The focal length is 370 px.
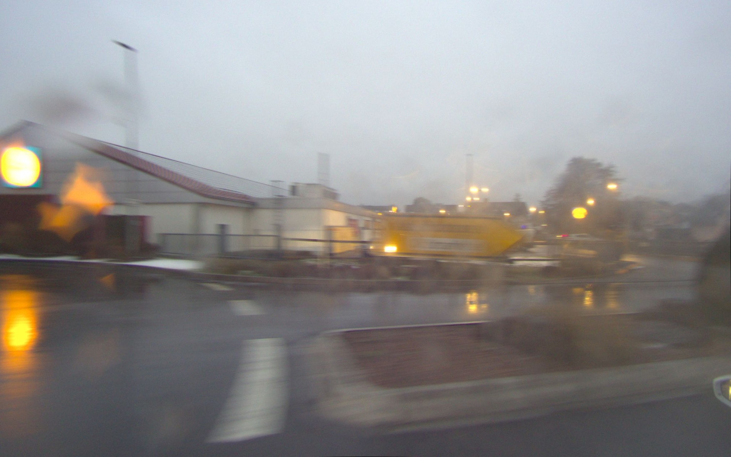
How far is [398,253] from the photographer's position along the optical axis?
4461mm

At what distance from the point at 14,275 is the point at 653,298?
24.1 m

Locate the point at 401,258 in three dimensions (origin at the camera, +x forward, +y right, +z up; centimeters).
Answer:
(446, 39, -31)

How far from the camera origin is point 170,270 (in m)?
12.6

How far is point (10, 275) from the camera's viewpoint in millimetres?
17428

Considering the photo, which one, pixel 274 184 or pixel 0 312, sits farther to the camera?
pixel 274 184

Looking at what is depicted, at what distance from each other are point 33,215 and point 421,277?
1939 centimetres

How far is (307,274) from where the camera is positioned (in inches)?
466

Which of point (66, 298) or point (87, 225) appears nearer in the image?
point (66, 298)

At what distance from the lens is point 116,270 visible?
14565mm

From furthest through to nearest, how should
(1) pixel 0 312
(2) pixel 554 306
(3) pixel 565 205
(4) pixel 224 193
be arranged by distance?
(4) pixel 224 193
(1) pixel 0 312
(2) pixel 554 306
(3) pixel 565 205

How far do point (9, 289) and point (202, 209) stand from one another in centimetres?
921

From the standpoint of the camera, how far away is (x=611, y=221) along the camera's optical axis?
145 feet

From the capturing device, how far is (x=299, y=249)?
23893mm

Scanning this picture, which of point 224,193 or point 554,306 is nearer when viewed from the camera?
point 554,306

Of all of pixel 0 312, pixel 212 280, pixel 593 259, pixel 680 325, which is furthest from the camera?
pixel 0 312

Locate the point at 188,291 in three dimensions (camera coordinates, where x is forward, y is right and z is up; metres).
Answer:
(21.75, -10.44, -3.34)

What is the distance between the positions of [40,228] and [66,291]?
9.43 feet

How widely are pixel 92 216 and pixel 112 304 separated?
5.10 meters

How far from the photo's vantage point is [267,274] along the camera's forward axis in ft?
37.4

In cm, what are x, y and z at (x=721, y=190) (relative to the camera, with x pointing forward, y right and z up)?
(2703, 2549, 278)

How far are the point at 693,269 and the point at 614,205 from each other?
43.2 m

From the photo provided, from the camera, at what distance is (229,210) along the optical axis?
25.2 metres
